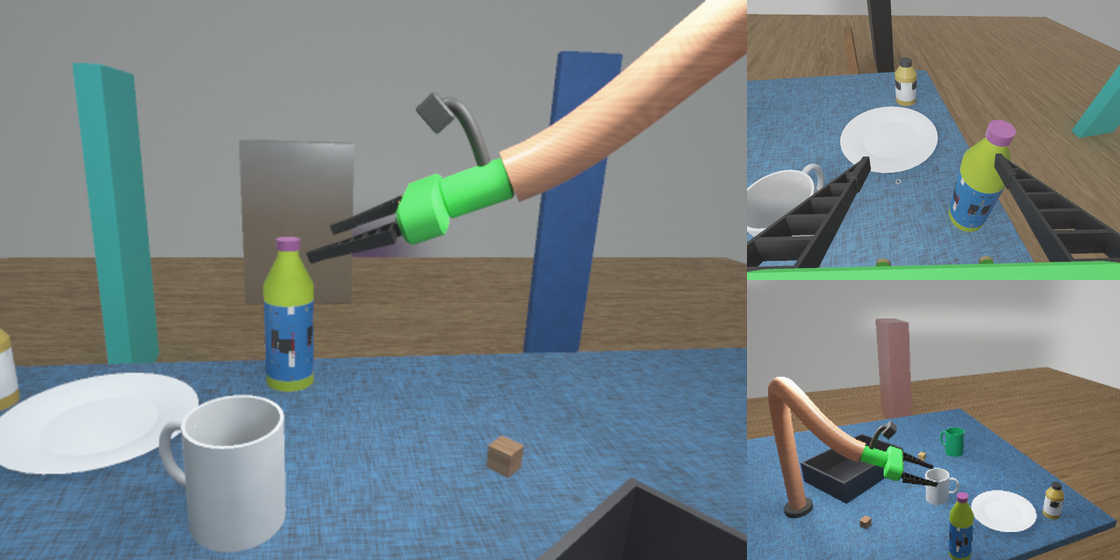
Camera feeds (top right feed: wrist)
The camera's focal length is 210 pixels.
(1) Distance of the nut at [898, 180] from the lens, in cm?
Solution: 39.9 centimeters
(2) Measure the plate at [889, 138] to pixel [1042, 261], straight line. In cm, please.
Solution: 115.2 centimeters
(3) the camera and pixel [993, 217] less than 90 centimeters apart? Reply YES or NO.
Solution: YES
